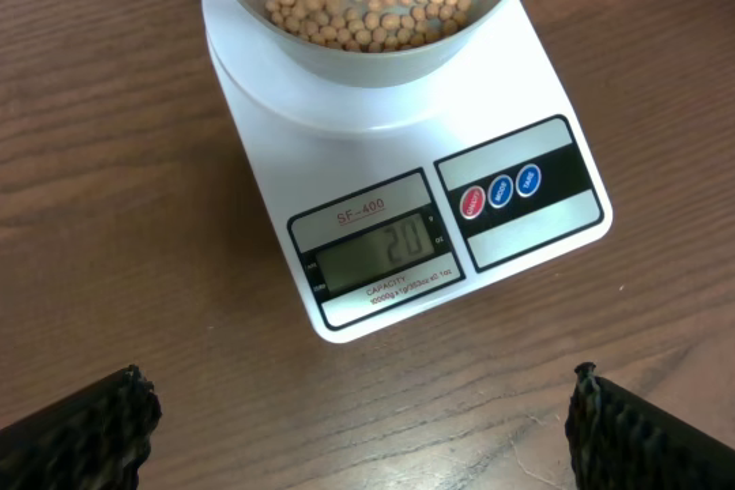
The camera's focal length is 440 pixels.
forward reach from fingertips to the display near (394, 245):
11.1 centimeters
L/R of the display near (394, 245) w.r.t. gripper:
Right
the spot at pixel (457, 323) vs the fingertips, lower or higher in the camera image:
Higher
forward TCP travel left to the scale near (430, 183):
12.6 centimeters
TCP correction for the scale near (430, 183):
Right by 3.1 centimeters and up by 0.8 centimeters
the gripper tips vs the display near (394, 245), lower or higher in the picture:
Lower
